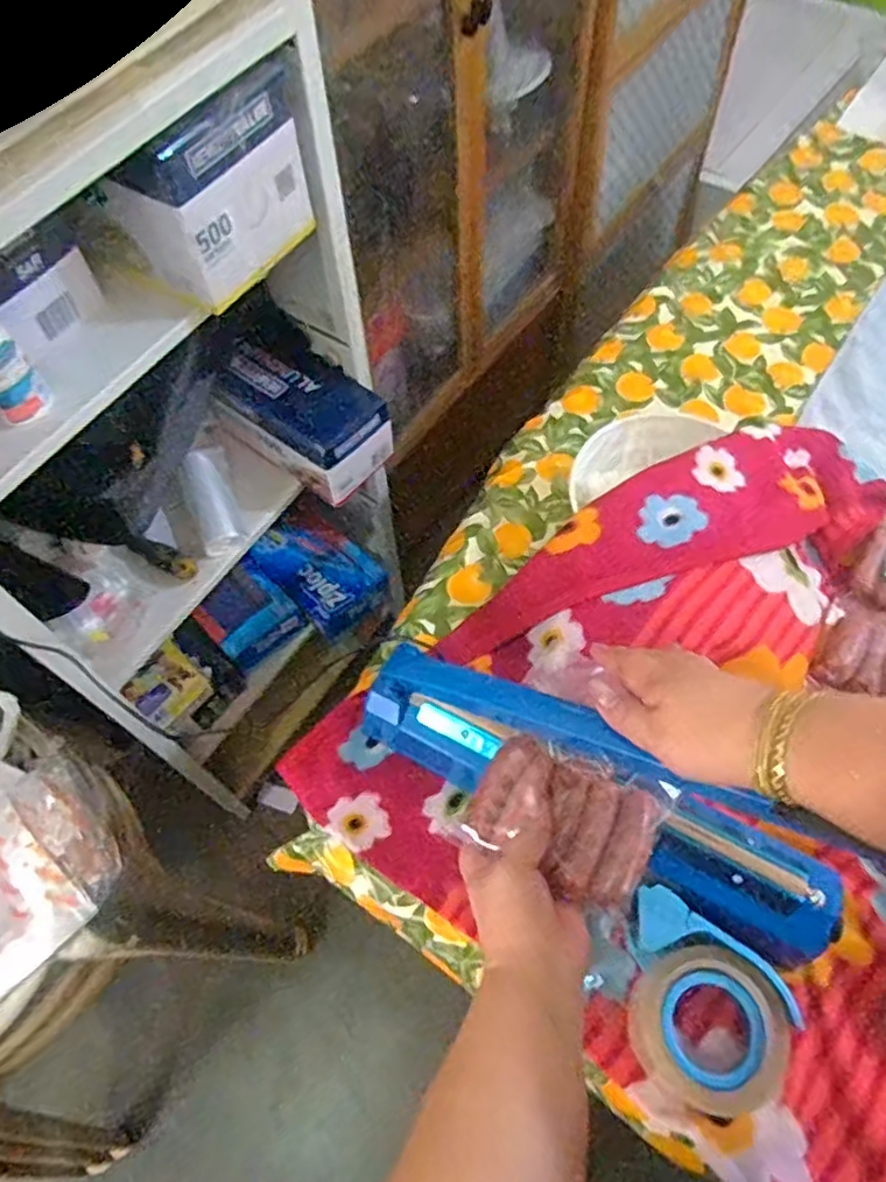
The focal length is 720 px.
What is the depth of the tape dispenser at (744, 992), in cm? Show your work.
Edge pixels: (686, 905), (686, 1111)
Physical span ≈ 15.1 cm
Span in the image = 1111 - 905 = 206 px
Distance from the camera = focal length * physical span / span in the image = 720 * 15.1 / 206 = 52.8 cm
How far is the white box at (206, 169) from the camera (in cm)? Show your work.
Edge pixels: (108, 219), (287, 75)
Physical span ≈ 19.7 cm
Span in the image = sqrt((287 - 108)^2 + (219 - 75)^2) = 230 px
Distance from the camera = focal length * physical span / span in the image = 720 * 19.7 / 230 = 61.7 cm
